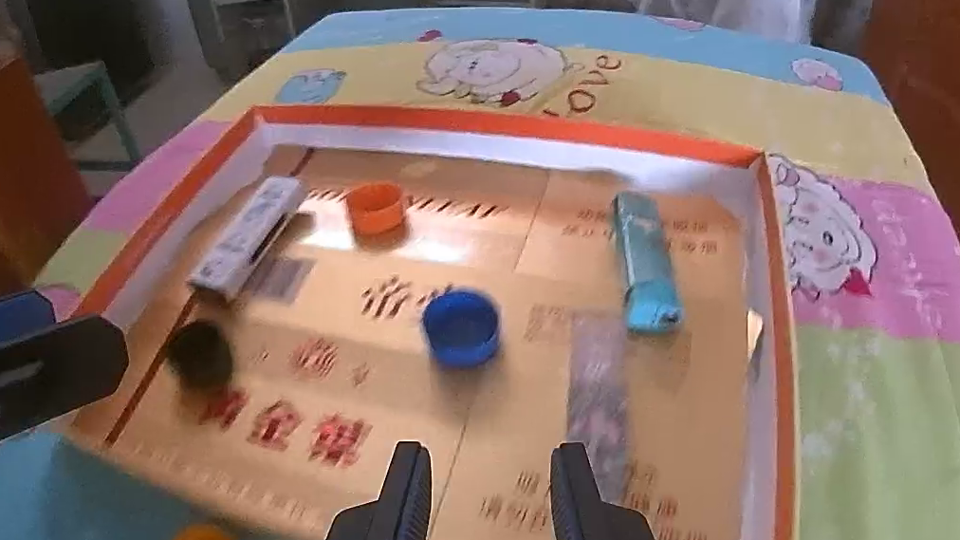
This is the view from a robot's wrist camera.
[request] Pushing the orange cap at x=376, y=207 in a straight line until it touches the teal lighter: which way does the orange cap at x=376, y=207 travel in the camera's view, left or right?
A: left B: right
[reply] B
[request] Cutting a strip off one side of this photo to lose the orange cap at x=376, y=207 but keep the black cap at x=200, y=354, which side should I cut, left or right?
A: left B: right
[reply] B
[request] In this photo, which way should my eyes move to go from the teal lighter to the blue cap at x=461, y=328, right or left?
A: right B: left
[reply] B
